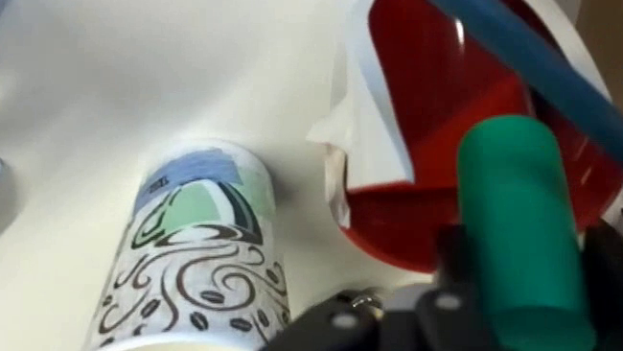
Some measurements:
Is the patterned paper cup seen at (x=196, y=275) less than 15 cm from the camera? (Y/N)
N
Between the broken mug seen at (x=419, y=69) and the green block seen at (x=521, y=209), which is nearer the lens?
the green block
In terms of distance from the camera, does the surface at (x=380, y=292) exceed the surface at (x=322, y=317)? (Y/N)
Y
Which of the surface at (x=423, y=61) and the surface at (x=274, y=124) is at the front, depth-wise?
the surface at (x=423, y=61)
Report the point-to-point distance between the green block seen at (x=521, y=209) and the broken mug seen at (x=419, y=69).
6.8 cm
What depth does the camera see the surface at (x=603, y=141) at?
14.7 cm
